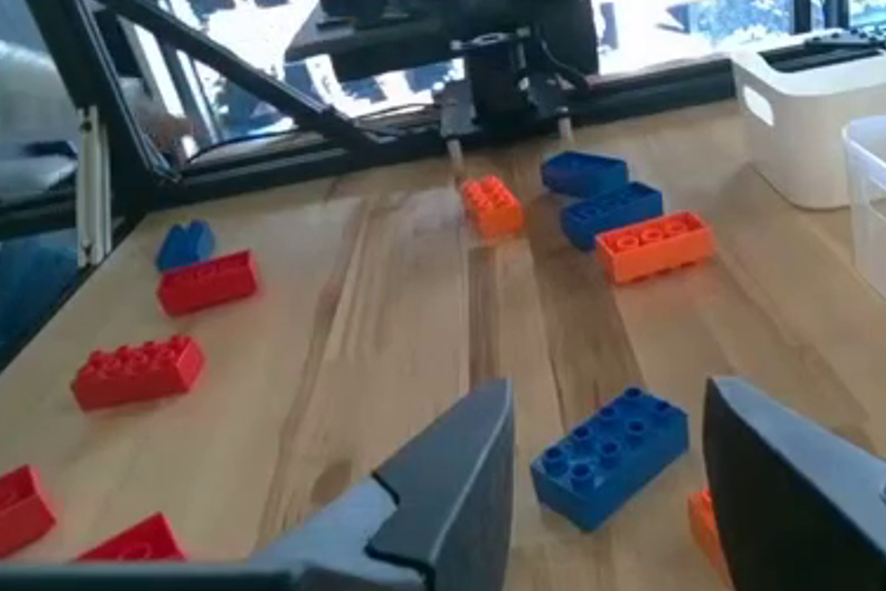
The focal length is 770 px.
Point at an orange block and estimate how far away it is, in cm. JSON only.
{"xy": [658, 243], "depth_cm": 46.1}
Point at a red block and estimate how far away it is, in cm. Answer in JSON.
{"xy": [149, 370], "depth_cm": 43.1}
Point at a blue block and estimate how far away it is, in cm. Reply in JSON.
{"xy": [620, 448], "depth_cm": 30.8}
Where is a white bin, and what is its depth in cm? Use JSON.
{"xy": [804, 107], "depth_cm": 47.4}
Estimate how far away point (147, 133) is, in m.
0.731
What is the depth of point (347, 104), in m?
0.980
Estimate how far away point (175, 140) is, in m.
0.762
